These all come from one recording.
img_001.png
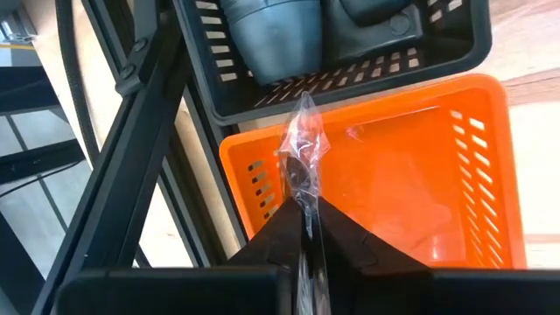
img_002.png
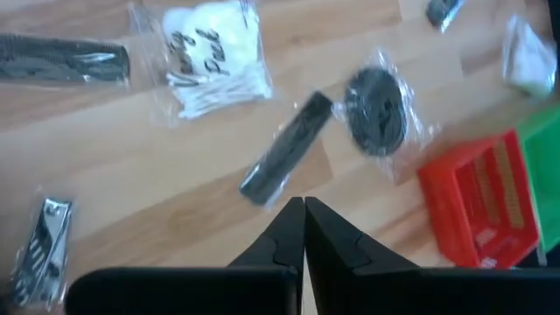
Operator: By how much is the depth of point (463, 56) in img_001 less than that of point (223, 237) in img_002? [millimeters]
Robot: 164 mm.
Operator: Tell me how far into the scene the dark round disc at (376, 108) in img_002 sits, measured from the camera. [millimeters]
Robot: 305 mm.
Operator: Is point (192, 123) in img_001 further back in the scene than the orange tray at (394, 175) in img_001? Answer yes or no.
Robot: Yes.
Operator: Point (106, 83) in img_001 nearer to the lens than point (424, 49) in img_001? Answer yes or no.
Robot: No.
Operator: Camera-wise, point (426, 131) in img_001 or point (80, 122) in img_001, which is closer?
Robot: Point (426, 131) in img_001.
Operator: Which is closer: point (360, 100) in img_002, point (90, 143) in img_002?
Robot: Point (90, 143) in img_002.
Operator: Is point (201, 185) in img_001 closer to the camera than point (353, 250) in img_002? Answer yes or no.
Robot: No.
